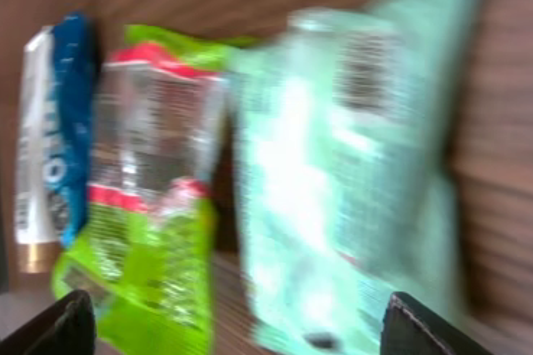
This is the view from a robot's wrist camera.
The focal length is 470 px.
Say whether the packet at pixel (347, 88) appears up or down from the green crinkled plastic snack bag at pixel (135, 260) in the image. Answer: up
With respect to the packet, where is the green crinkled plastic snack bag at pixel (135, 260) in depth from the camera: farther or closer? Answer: farther
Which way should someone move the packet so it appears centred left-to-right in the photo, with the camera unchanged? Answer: left
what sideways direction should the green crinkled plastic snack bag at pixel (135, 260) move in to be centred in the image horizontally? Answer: right
